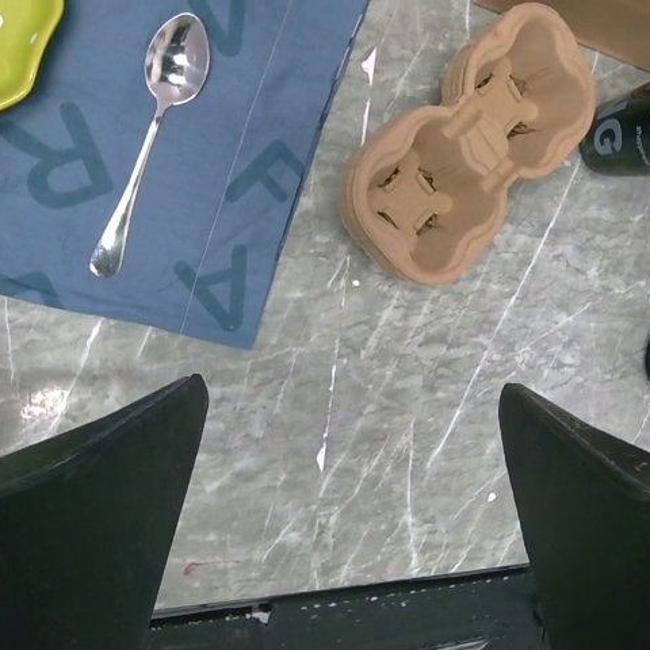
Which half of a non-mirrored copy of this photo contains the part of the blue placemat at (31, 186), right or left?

left

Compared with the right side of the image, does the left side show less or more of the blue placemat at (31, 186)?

more

